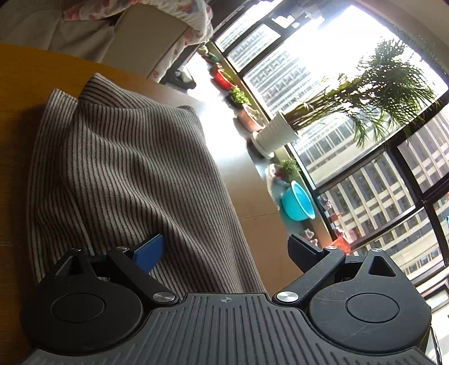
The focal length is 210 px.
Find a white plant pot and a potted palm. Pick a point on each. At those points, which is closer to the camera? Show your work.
White plant pot: at (278, 133), depth ≈ 193.2 cm
Potted palm: at (390, 91), depth ≈ 132.5 cm
Comparison: 132.5 < 193.2
Answer: potted palm
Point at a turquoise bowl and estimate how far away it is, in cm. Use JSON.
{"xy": [297, 203], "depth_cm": 166.3}
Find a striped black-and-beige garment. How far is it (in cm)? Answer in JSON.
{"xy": [123, 169], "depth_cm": 13.6}
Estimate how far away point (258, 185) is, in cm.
37.8
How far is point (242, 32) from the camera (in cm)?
289.3
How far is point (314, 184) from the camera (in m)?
2.058
